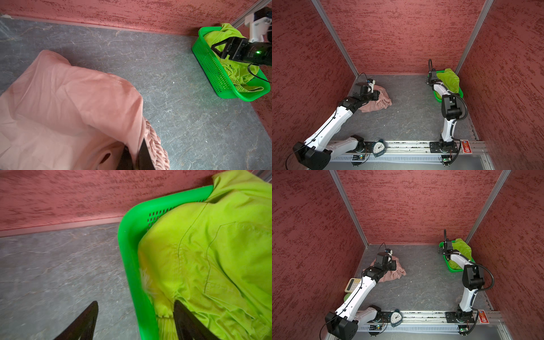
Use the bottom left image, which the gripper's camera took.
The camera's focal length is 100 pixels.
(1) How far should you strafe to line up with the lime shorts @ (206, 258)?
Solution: Best guess: 0.145 m to the right.
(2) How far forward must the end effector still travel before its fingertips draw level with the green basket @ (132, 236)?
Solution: Roughly 0.106 m.
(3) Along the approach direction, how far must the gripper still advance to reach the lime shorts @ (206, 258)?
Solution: It's 0.102 m.
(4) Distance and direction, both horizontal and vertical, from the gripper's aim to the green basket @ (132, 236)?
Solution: You'd go 0.001 m to the left and 0.034 m up.
